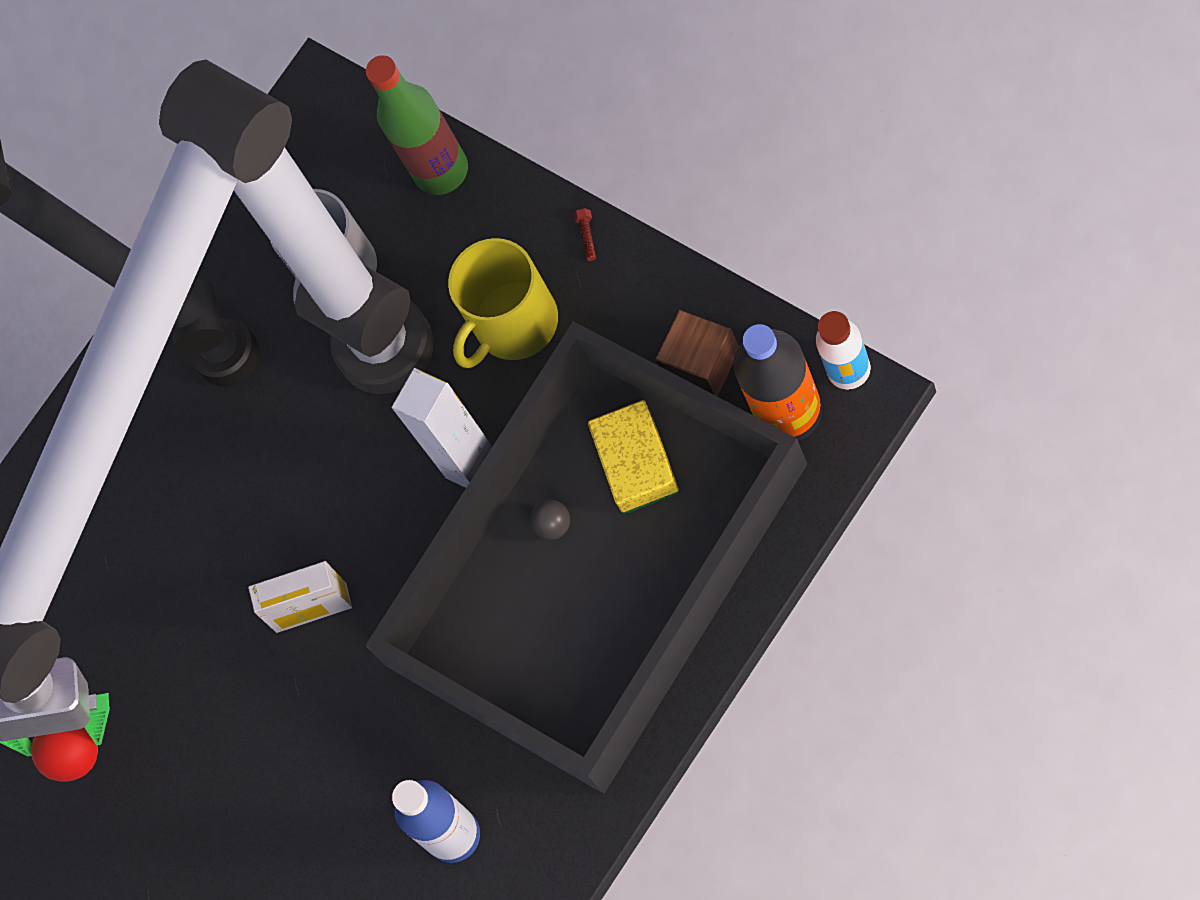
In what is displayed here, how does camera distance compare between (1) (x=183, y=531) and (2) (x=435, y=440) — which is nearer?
(2) (x=435, y=440)

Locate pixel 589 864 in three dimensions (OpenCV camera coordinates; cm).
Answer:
(-1.0, 39.4, 283.6)

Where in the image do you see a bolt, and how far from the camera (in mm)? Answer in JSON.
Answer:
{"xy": [584, 221], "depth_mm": 3051}

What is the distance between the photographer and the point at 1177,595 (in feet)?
11.598

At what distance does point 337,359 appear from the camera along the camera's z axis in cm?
303.0

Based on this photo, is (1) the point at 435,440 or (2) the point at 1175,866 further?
(2) the point at 1175,866

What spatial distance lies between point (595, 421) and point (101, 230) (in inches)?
20.37

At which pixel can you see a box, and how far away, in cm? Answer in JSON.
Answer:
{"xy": [442, 426], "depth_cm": 283.7}

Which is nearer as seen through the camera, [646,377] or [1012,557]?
[646,377]

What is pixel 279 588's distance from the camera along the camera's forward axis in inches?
114.76

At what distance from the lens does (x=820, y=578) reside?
3.632 metres

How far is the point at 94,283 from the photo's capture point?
397.5 cm

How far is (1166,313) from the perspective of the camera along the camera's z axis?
3.656m

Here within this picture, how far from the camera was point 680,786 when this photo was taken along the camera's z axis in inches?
140.96

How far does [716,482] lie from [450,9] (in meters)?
1.277

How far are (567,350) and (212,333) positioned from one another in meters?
0.356

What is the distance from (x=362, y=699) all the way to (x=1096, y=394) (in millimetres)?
1138

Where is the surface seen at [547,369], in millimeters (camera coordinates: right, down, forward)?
(-52, -79, 2934)

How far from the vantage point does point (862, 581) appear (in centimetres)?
362.0
